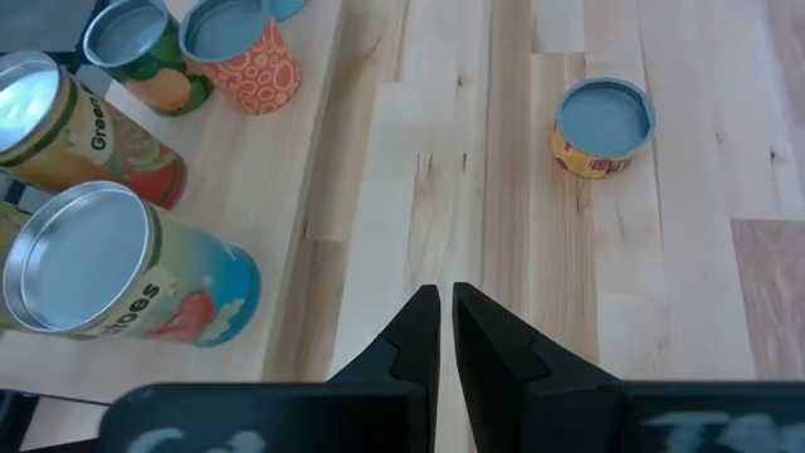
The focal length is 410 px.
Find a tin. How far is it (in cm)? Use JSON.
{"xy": [118, 272], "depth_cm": 17.6}
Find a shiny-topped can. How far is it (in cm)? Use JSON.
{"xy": [132, 49], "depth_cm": 28.4}
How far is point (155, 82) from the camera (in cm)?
29.2
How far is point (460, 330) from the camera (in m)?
0.091
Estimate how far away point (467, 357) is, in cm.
8.8
